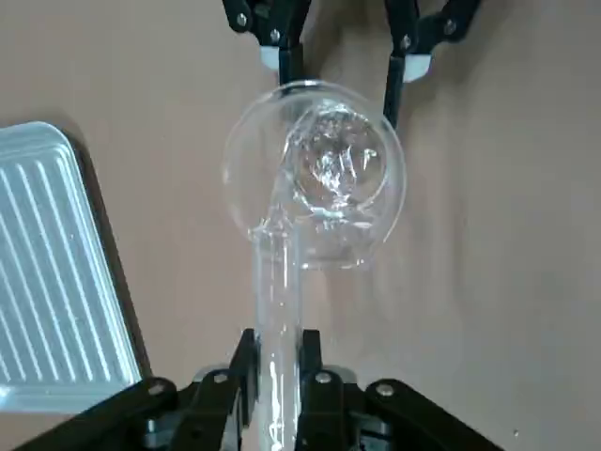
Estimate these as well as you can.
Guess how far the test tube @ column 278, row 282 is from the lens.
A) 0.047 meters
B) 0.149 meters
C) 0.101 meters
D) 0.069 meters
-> B)
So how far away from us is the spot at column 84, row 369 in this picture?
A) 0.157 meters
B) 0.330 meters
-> B)
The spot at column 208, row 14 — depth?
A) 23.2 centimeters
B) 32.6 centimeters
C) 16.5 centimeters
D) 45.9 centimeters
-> A)
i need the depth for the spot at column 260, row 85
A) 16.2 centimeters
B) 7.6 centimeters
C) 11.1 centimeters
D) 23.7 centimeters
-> D)
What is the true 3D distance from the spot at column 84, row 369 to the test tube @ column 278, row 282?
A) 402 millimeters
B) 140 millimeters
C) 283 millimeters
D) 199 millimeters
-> C)
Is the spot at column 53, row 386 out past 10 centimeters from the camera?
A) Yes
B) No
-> A)
